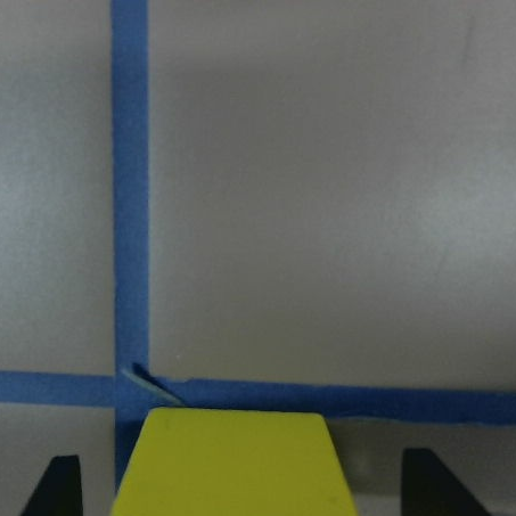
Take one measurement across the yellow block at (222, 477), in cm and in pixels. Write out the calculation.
Actual size ≈ 5.4 cm
Opposite edges: (123, 477), (344, 477)
Size in the image = 344 - 123 = 221 px
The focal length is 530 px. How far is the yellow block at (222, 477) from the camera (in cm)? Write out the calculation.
Depth = focal length * actual size / size in the image = 530 * 5.4 / 221 = 13.0 cm
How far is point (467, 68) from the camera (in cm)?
14.1
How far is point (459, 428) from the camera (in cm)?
16.0
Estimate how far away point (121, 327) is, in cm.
16.1
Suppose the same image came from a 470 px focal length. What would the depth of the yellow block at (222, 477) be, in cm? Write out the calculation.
Depth = focal length * actual size / size in the image = 470 * 5.4 / 221 = 11.5 cm
